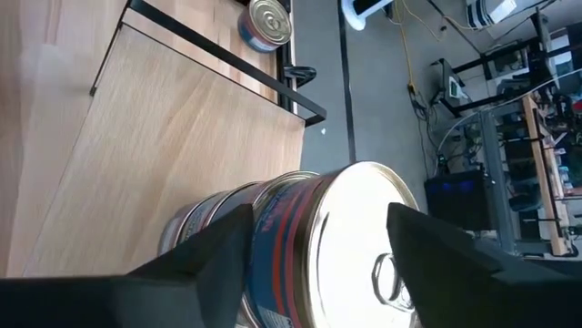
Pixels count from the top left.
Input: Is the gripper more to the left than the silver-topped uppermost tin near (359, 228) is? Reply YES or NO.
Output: YES.
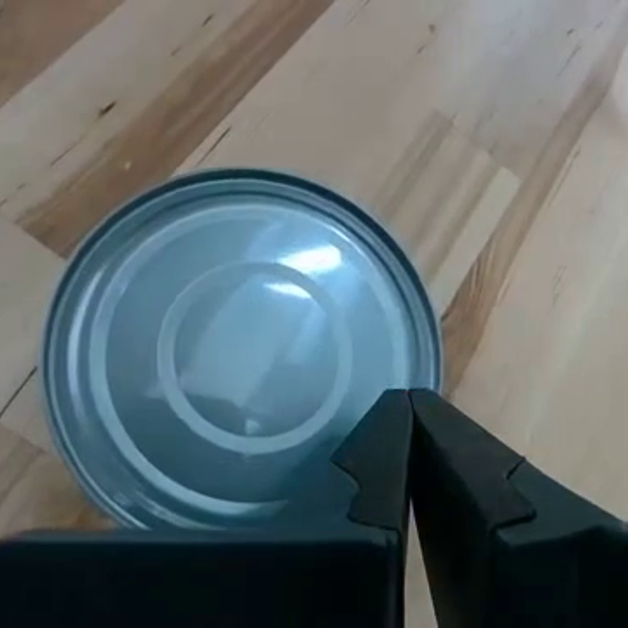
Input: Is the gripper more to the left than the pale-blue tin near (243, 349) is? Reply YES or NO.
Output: NO.
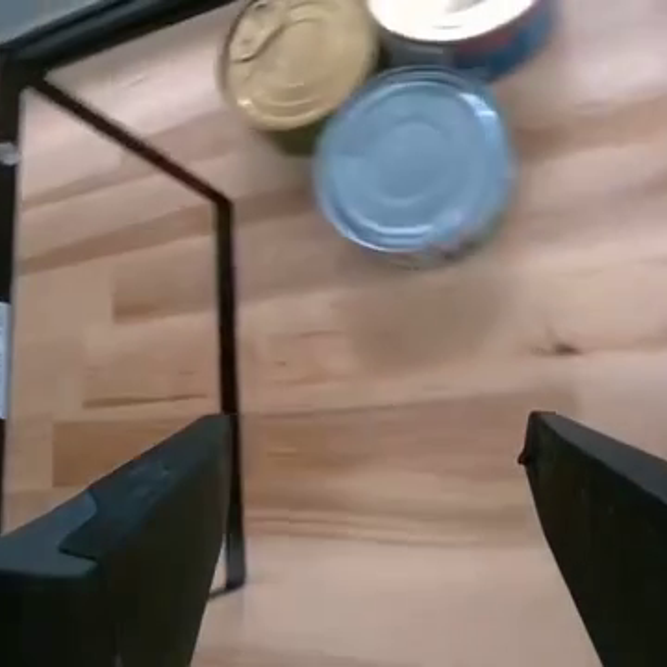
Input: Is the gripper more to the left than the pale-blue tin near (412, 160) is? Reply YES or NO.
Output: YES.
